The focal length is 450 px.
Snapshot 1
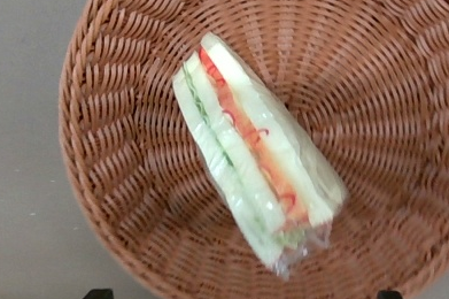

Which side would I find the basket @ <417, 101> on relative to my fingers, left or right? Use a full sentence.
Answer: In the photo, the basket @ <417, 101> is found to the right of the gripper.
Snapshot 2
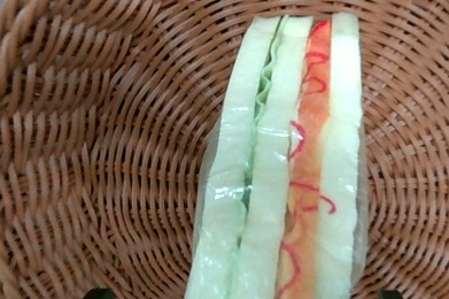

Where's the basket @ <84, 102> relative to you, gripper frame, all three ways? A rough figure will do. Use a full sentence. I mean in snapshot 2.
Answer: My fingers reach the basket @ <84, 102> once I move 3 inches left, 3 inches up and 3 inches forward.
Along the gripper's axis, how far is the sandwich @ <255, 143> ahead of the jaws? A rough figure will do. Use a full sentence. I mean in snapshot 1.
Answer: The approach depth from the fingertips to the sandwich @ <255, 143> is about 4 inches.
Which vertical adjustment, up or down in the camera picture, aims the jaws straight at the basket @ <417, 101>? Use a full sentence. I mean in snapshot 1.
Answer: Aiming the end effector at the basket @ <417, 101> requires, in the camera image, a move up.
